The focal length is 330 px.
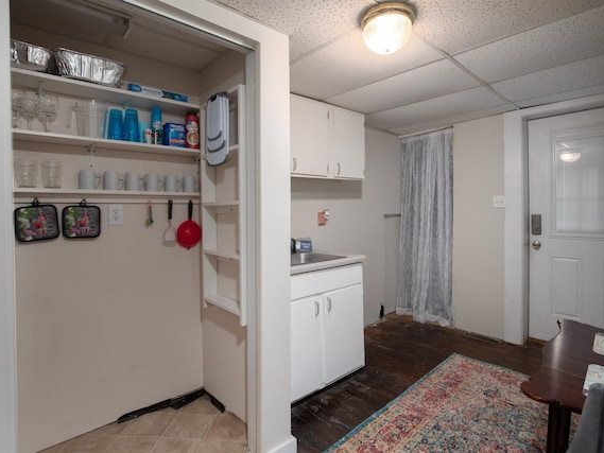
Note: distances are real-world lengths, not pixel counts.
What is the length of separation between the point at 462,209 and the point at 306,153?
77.6 inches

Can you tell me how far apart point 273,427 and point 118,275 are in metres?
1.27

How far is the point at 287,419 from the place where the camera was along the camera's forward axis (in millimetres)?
1762

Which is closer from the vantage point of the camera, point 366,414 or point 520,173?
point 366,414

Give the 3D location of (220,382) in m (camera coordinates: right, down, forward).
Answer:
(-0.54, 1.03, 2.16)

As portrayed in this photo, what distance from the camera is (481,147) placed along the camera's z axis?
3347mm

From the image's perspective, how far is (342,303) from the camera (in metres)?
2.44

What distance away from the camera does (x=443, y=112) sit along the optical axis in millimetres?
3155

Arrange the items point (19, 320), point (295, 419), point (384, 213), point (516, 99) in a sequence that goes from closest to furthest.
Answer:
point (19, 320) → point (295, 419) → point (516, 99) → point (384, 213)

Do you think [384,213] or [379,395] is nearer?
[379,395]

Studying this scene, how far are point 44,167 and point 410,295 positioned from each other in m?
3.68

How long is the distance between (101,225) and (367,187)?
2.60 m

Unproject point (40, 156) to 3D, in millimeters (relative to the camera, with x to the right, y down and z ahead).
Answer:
(-1397, -375, 1744)

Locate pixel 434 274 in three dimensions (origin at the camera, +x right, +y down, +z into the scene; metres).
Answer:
(1.53, 0.55, 3.78)

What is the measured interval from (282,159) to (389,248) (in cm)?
263

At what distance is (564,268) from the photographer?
9.91 ft

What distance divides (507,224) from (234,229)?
8.78 feet

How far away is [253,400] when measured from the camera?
1.73 m

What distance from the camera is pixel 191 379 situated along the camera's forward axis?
2.30m

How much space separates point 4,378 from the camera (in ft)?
3.28

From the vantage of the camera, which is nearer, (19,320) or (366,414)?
(19,320)

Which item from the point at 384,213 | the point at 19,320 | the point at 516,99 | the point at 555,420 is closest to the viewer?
the point at 555,420

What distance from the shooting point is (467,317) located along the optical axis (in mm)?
3486
